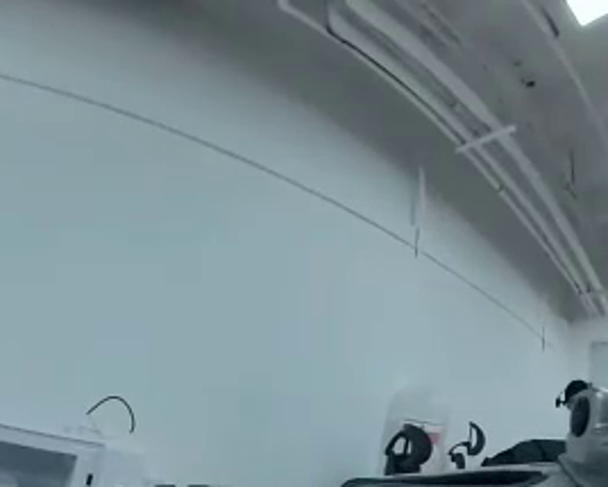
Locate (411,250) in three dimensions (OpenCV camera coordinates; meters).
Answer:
(0.622, 0.029, 2.104)

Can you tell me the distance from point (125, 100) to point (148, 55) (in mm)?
291

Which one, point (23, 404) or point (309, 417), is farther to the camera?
point (309, 417)

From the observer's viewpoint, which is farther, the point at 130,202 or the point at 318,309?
the point at 318,309

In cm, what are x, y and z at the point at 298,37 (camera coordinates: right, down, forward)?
(3.3, -123.4, 204.8)

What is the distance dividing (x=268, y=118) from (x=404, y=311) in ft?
3.991

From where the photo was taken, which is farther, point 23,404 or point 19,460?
point 23,404

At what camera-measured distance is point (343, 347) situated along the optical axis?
1.598 metres

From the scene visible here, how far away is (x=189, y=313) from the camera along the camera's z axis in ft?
3.787

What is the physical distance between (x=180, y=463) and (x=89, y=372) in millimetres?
471

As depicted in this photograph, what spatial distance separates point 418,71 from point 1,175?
194.2 cm

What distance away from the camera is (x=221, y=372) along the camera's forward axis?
1.175 m

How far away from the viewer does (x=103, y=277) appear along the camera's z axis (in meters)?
0.988

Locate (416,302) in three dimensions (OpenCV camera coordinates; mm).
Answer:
(647, 316, 2035)

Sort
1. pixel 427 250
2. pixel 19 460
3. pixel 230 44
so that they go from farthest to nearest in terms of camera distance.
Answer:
pixel 427 250
pixel 230 44
pixel 19 460

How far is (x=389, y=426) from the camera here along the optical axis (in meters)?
1.679

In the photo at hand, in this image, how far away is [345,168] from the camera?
191.3cm

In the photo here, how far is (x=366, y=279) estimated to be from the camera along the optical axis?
1.795 m

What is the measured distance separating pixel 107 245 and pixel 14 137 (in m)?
0.530

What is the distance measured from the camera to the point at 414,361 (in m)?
1.926

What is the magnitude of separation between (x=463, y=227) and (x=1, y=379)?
9.464 feet

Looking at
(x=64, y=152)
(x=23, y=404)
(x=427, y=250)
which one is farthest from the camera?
(x=427, y=250)

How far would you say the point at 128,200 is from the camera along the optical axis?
1119 mm
